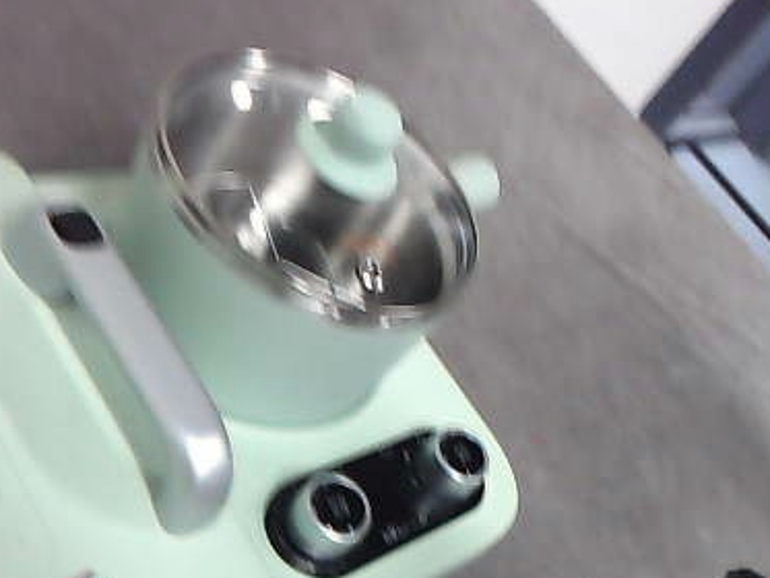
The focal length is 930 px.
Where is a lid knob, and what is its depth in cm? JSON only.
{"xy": [349, 145], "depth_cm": 39.5}
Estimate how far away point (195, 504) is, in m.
0.333
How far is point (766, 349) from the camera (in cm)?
85.8
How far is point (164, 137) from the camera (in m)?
0.384
